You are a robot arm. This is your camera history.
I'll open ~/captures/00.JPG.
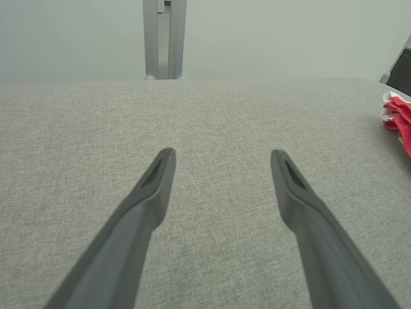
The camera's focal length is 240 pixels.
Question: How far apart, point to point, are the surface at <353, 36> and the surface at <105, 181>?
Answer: 95.0 centimeters

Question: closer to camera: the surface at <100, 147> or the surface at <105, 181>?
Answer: The surface at <105, 181>

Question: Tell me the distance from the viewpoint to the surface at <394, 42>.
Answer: 86.9 centimeters

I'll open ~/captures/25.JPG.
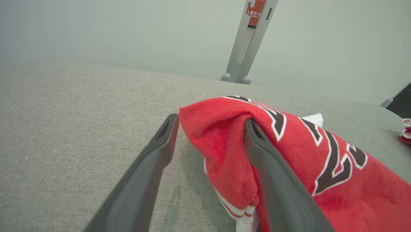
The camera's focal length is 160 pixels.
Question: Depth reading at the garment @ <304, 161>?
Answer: 11.1 centimeters

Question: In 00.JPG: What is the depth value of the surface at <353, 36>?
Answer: 78.0 centimeters

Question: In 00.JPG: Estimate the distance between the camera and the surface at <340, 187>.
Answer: 21.2 centimeters

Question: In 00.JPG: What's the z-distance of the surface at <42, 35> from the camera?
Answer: 49.4 centimeters

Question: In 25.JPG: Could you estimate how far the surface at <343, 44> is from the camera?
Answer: 60.4 centimeters

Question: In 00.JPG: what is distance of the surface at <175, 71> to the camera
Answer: 65.0 centimeters

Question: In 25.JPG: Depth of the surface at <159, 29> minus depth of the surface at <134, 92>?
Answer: 25.8 centimeters

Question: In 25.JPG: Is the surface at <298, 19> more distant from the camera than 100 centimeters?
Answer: No

